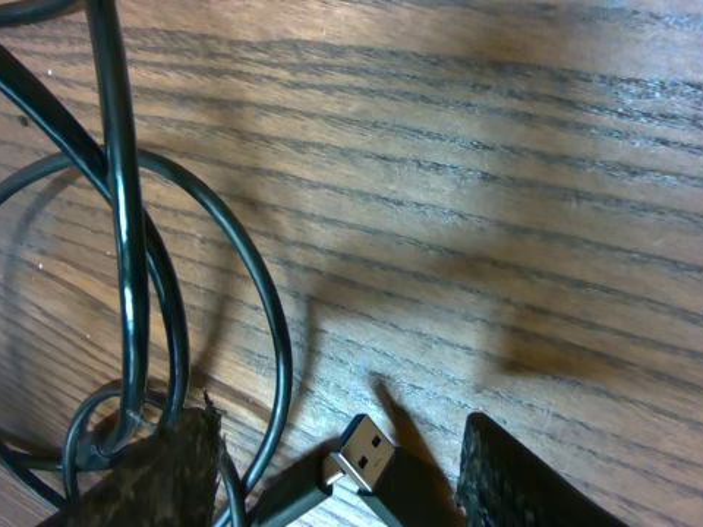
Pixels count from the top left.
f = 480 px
From the viewpoint of this photo, point (677, 256) is 9.1 cm away.
From the viewpoint of this photo, point (573, 366) is 10.2 cm away.
From the viewpoint of this photo, point (283, 135) is 10.9 cm away.
From the viewpoint of this photo, point (180, 504) is 7.3 cm away.
From the viewpoint of this photo, point (631, 346) is 9.7 cm away.
From the viewpoint of this photo, point (511, 88) is 9.1 cm away.
The estimated depth of point (585, 381) from the camera is 10.2 cm.
Going straight from point (180, 504) to point (631, 346) covers 9.0 cm.
